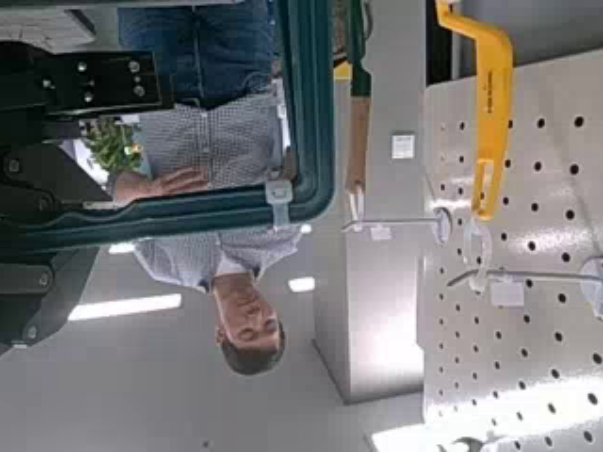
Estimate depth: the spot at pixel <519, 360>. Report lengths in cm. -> 33.3
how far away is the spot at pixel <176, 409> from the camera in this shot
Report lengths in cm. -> 265.2
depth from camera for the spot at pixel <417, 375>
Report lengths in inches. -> 106.7
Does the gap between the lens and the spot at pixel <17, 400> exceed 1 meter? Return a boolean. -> True
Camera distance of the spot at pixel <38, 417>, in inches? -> 101.9
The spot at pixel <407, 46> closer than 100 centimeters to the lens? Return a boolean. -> False
